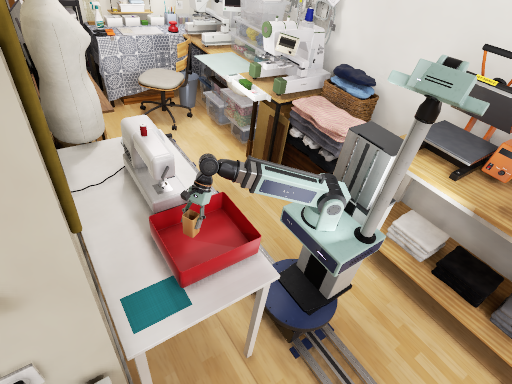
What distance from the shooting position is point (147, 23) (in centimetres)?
350.8

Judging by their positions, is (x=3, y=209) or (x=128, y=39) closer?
(x=3, y=209)

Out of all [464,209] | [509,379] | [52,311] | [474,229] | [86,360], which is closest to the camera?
[52,311]

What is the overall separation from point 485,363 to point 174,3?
14.349 ft

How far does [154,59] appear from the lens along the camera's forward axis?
344.8 cm

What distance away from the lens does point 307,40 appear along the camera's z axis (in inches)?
97.07

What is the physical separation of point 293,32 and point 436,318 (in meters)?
2.189

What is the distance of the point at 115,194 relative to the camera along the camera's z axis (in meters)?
1.442

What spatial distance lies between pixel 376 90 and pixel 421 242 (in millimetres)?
1193

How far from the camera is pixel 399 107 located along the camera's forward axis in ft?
7.633

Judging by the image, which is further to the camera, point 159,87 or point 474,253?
point 159,87

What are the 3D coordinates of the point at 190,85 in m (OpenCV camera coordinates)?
(-0.732, -1.190, 3.535)

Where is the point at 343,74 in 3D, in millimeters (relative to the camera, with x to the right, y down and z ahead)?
(654, -878, 2364)

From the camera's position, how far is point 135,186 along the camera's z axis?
1.499 metres

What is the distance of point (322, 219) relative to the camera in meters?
1.224

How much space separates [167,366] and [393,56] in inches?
95.40

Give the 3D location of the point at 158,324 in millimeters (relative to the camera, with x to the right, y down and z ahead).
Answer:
(-313, 426, 1017)

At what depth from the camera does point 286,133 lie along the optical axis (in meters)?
2.562

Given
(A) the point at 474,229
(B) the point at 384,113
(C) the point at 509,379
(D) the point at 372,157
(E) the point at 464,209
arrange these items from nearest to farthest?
1. (D) the point at 372,157
2. (E) the point at 464,209
3. (C) the point at 509,379
4. (A) the point at 474,229
5. (B) the point at 384,113

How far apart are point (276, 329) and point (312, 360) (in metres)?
0.253

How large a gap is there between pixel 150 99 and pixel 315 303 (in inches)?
121.17

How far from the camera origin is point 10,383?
0.615 metres

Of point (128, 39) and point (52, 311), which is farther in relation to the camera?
point (128, 39)
